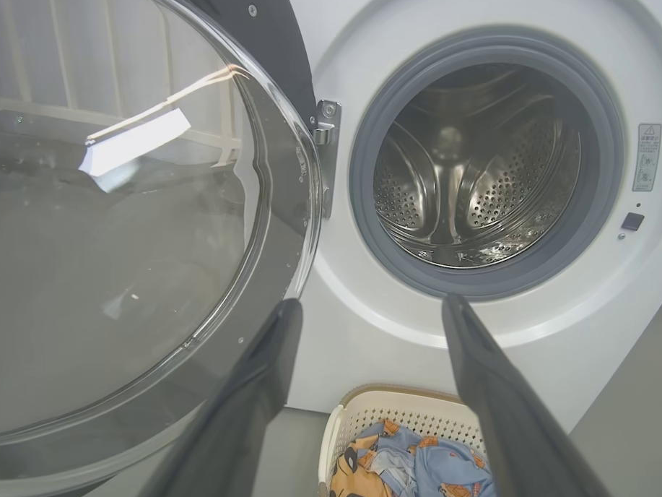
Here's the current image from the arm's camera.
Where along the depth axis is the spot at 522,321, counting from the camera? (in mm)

493 millimeters

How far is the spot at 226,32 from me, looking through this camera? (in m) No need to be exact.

0.23 meters

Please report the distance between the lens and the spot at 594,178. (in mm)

388 millimeters

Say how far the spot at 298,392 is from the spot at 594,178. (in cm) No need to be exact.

53 centimeters

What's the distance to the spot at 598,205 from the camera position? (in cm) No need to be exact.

40 centimeters

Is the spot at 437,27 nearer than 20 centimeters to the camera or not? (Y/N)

N

